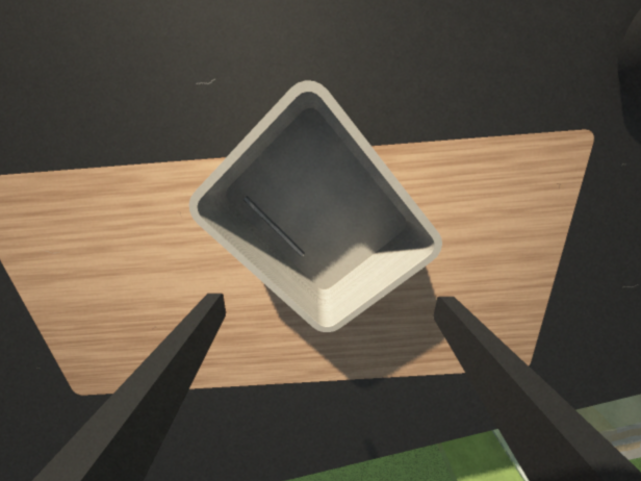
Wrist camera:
Q1. Work out how far the point at [180, 312] is from the camera's viewpoint. No need to be exact.
A1. 282 millimetres

Q2. Camera-to-bin located at [315, 210] range? No need to be exact.
A2. 240 millimetres

Q3. checking depth order, the point at [449, 398] or the point at [206, 73] nearer the camera?
A3. The point at [206, 73]

Q4. From the camera's point of view, which is nearer: the point at [485, 429] or the point at [17, 131]?
A4. The point at [17, 131]

Q5. How far does the point at [390, 308] lie from the point of view of this shot? No need to be exact.
A5. 285 millimetres

